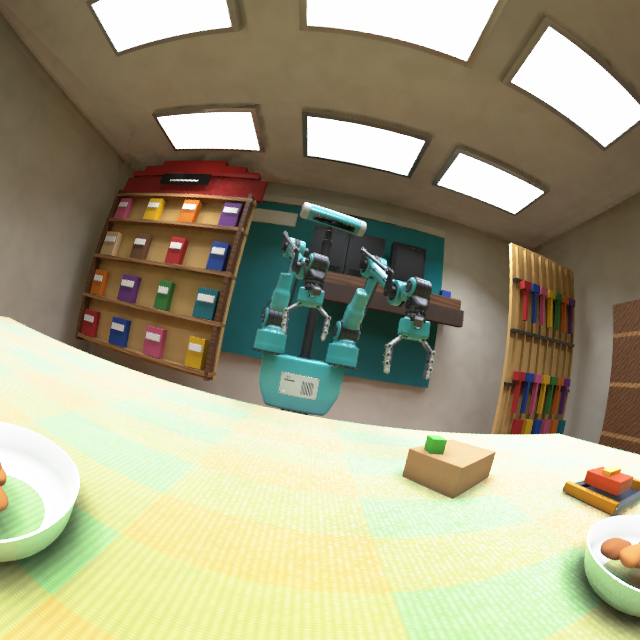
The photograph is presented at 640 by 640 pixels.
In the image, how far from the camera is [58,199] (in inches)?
85.94

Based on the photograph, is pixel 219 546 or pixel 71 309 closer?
pixel 219 546

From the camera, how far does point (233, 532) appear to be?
285 mm

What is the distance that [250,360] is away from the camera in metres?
3.425

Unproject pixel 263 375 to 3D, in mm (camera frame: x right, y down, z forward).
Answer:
(-266, 261, 1276)

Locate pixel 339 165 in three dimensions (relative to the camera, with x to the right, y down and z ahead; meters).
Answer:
(0.243, -1.926, 3.107)

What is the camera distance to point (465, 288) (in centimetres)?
362.5

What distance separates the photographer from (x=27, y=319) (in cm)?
207.5

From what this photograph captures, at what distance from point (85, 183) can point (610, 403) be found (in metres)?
6.536

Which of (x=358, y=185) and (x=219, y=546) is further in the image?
(x=358, y=185)

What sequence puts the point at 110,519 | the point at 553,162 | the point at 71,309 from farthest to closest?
the point at 71,309, the point at 553,162, the point at 110,519

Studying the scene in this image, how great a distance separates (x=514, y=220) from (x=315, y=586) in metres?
4.433

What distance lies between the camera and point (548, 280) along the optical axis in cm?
246.7

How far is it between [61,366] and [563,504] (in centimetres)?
158.8

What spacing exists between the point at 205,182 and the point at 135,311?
1.791 m

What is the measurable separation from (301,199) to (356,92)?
71.24 inches

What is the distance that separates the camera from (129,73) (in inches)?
61.30

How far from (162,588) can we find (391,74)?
2.835 metres

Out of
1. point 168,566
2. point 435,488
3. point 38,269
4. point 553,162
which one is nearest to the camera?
point 168,566

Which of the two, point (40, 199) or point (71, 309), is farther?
point (71, 309)

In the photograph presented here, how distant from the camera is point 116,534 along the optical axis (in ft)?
0.634

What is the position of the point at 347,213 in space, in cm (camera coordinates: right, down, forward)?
(37.2, -144.1, 357.7)

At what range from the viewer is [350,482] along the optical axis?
1.720 feet
